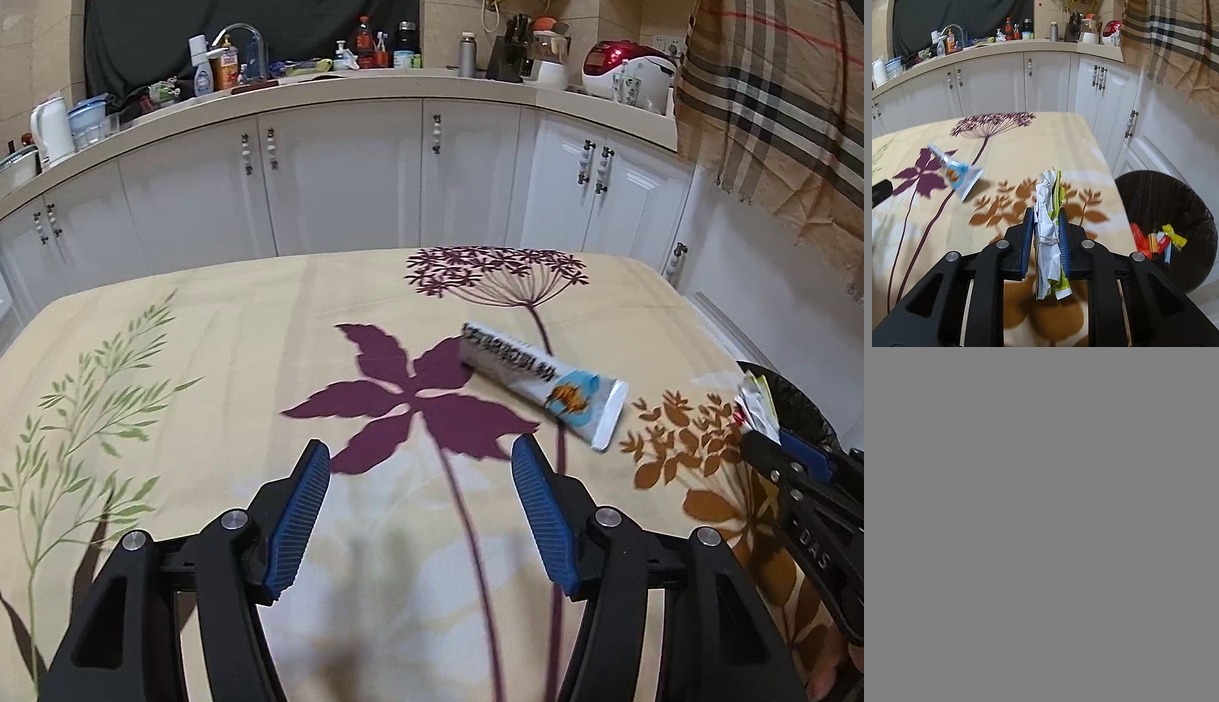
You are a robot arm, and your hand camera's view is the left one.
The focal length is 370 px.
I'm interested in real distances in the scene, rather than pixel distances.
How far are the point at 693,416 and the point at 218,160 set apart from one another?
107.8 centimetres

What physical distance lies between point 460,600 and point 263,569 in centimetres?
9.7

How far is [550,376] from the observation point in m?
0.185

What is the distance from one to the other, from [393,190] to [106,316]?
2.825 ft

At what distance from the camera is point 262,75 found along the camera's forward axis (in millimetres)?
952

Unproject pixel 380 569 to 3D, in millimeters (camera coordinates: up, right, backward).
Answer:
(-91, -21, -134)

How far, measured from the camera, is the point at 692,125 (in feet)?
1.299

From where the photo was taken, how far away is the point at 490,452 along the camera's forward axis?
180 millimetres

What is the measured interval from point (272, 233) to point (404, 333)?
35.10 inches

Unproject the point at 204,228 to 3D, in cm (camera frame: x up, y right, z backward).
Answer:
(35.1, -64.6, -86.5)

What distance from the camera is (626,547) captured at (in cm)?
6.3

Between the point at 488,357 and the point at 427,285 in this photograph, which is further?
the point at 427,285

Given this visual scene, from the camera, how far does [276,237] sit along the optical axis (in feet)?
3.165

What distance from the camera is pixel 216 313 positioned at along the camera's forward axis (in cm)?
26.1

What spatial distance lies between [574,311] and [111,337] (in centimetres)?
40.1

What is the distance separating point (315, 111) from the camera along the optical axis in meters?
0.762

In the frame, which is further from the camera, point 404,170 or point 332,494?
point 404,170

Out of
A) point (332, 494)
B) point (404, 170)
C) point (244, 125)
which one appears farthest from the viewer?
point (404, 170)

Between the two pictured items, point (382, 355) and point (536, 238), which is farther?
point (536, 238)

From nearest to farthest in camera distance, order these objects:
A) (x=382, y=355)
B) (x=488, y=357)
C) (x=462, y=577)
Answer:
(x=462, y=577) → (x=488, y=357) → (x=382, y=355)

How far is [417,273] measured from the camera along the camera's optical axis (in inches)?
12.05

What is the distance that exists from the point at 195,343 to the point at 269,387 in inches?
3.47

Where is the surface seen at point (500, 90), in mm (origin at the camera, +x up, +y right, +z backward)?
(720, 195, -822)
